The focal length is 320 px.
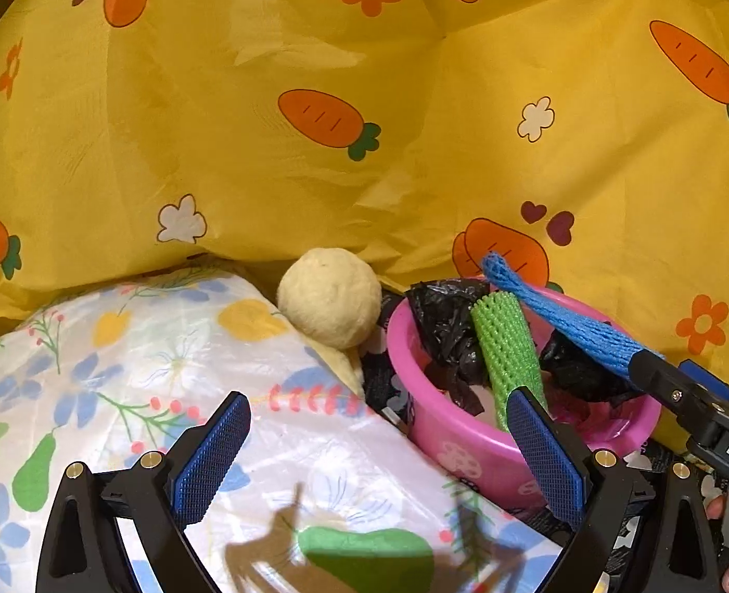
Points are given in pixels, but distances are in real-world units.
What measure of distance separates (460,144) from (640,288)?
338mm

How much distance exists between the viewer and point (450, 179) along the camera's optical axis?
1.541ft

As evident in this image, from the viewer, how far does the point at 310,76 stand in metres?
0.364

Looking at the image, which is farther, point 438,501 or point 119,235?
point 119,235

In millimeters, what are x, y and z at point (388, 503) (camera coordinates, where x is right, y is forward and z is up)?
(15, 178, -138)

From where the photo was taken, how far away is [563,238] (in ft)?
1.226

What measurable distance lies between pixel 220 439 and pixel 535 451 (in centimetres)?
9.8

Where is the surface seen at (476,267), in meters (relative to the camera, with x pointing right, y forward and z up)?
(0.176, 0.479, 0.047)

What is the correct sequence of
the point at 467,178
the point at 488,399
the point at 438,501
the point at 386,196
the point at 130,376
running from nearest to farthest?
the point at 438,501 < the point at 488,399 < the point at 130,376 < the point at 467,178 < the point at 386,196

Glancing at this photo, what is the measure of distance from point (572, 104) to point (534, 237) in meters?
0.201

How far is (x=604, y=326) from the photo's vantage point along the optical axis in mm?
175

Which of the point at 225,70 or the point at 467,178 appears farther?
the point at 467,178

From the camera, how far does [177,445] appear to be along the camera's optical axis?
0.236 feet

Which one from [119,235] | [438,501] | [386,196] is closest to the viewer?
[438,501]

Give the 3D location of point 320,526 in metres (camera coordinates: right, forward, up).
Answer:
(-0.029, 0.160, -0.144)

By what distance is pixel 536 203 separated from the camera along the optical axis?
362 mm

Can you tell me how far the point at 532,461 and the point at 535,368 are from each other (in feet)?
0.444

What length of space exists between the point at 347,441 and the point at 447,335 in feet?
0.375

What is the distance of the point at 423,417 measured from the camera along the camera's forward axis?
0.212 metres

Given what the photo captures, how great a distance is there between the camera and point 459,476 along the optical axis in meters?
0.195

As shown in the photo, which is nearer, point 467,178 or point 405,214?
point 467,178

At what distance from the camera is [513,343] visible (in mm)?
202

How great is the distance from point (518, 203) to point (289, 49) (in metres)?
0.379
